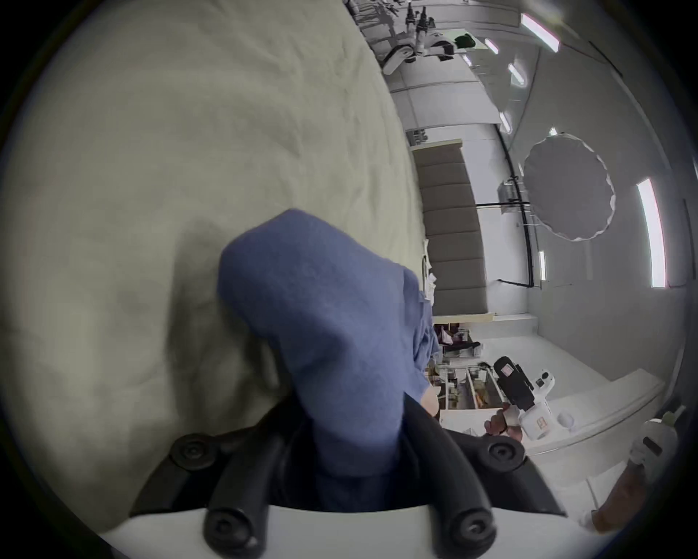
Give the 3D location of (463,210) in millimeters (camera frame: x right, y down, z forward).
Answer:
(685, -418, 1076)

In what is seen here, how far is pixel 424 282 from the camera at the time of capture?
2.695 ft

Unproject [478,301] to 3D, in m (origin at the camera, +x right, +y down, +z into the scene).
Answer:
(0.743, 0.121, 1.031)

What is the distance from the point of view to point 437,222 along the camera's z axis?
114.2 centimetres

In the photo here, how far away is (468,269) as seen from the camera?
1060 mm

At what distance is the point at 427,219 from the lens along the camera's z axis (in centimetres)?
116.4

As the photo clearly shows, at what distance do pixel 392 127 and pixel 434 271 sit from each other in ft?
2.877

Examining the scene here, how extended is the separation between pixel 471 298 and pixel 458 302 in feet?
0.255

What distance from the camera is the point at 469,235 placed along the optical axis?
1061 millimetres

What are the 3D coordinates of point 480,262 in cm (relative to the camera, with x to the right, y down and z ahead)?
(75.2, -10.3, 103.4)

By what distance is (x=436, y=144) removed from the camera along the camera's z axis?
1152mm

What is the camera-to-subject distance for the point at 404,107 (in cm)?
235.4

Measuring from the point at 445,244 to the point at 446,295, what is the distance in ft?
0.983

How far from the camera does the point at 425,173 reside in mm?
1176

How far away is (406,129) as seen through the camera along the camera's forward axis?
7.669 ft
